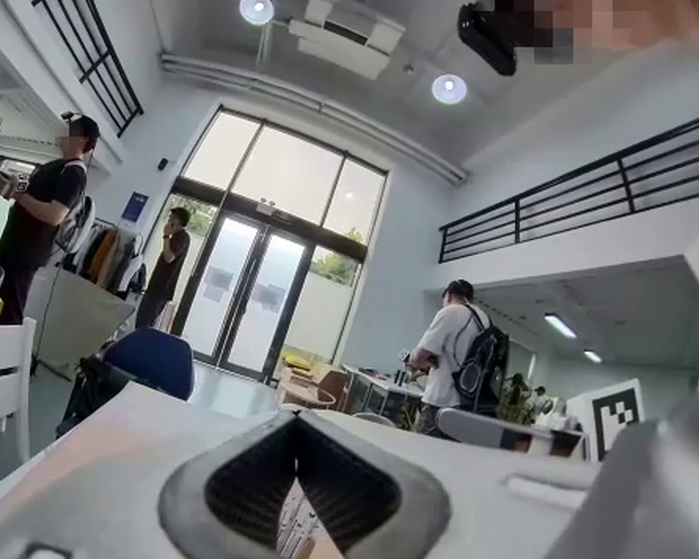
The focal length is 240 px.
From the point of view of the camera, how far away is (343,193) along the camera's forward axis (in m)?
4.35

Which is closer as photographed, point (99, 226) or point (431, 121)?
point (99, 226)

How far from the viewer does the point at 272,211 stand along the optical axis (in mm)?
3750

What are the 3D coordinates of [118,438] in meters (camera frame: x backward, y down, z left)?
(-0.256, 0.305, 0.422)

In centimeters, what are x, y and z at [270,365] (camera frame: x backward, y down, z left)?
(-349.7, 138.3, 122.9)

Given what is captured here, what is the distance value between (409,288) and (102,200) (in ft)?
17.55

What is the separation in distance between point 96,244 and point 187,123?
256.4 centimetres

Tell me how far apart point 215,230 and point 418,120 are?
15.023 feet

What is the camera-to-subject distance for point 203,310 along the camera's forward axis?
321.3cm

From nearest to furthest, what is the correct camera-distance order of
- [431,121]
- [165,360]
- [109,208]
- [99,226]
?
[165,360] < [99,226] < [109,208] < [431,121]

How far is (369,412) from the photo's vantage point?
2447 mm

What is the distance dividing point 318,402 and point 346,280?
2.27m

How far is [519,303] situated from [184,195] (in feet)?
20.03

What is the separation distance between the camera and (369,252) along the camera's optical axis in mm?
4168

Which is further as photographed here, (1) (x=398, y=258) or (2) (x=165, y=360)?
(1) (x=398, y=258)

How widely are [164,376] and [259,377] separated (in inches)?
115.65

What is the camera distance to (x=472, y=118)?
13.814 feet

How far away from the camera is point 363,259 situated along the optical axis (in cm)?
426.5

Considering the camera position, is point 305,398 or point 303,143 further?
point 303,143

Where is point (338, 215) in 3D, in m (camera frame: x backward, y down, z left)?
(-4.255, -1.152, 0.179)

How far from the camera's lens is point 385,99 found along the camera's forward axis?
14.105ft

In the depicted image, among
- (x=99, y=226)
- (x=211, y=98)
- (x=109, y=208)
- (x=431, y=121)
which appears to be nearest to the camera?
(x=99, y=226)

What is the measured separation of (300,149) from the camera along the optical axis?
4.20 meters
